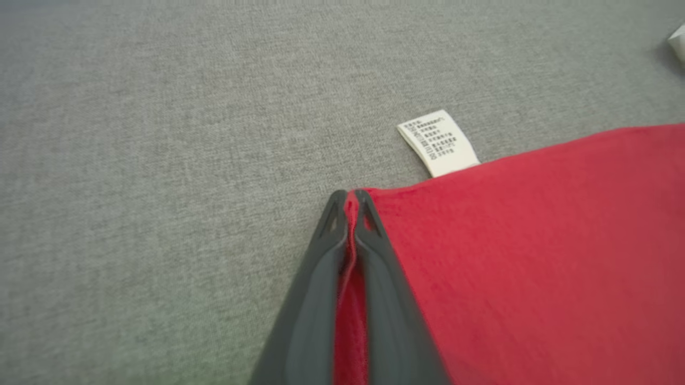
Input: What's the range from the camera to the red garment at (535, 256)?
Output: 0.096 m.
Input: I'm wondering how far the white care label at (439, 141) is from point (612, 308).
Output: 0.089 m.
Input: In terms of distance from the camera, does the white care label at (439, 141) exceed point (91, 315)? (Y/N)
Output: Y.
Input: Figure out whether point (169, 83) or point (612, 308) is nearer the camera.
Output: Point (612, 308).
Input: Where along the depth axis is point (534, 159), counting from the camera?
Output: 0.114 m.
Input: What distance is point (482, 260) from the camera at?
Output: 0.094 m.
